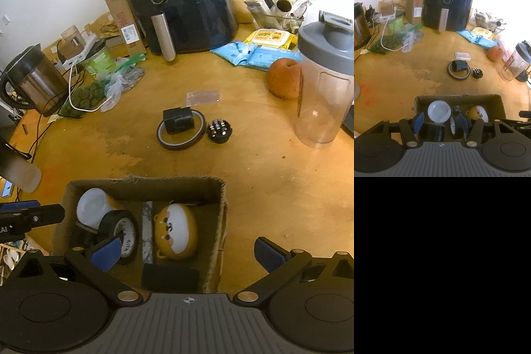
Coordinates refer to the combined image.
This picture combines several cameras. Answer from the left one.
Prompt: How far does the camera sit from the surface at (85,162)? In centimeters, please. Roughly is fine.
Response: 41 cm

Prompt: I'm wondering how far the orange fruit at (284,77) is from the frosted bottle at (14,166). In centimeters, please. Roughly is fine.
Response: 60 cm

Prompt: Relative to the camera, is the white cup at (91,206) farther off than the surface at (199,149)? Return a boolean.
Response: false

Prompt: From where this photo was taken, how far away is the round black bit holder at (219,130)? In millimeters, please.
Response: 310 mm

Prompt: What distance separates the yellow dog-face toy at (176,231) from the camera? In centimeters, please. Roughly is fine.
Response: 23 cm

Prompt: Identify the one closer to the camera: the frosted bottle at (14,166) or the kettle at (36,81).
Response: the frosted bottle

